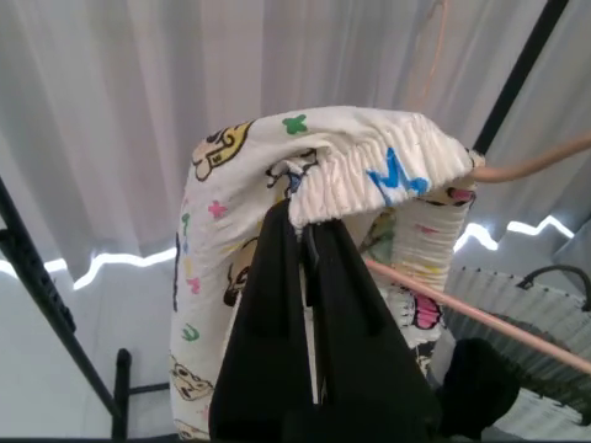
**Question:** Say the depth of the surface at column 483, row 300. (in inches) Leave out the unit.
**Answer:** 41

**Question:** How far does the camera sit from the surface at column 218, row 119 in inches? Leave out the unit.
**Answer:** 42

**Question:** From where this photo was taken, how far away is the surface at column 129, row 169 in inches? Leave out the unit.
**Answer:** 43

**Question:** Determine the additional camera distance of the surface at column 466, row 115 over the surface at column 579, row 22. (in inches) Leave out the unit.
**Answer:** 7

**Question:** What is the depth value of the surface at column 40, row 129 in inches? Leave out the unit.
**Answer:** 37

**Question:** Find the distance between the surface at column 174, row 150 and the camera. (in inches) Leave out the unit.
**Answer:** 43

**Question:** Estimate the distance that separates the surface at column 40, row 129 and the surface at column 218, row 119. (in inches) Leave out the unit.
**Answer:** 18

